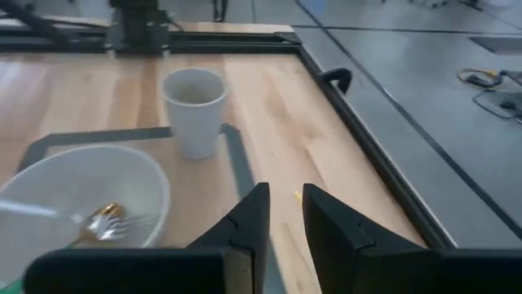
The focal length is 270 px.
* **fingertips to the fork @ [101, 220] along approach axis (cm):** 13.9
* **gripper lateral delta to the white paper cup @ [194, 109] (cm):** left by 8.8
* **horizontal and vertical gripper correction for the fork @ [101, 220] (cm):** left by 18.1, down by 11.4
